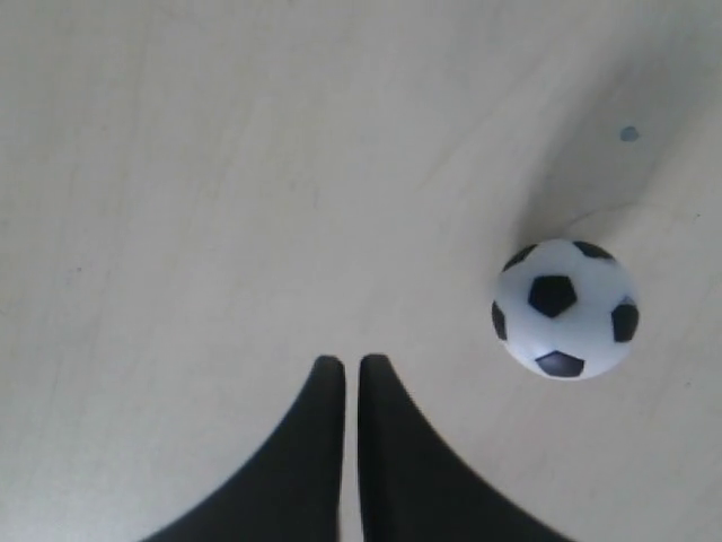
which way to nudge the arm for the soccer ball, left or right For the soccer ball, it's right.
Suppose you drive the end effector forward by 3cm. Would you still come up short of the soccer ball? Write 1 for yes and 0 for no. 0
